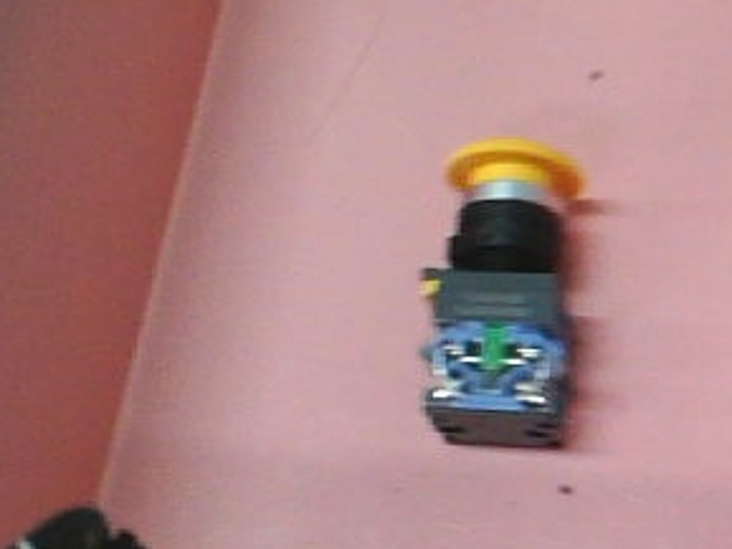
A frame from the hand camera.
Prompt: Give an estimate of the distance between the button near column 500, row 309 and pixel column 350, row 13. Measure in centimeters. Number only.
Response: 14.4

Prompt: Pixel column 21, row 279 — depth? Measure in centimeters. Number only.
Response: 32.2

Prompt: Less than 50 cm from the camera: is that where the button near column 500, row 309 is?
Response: Yep

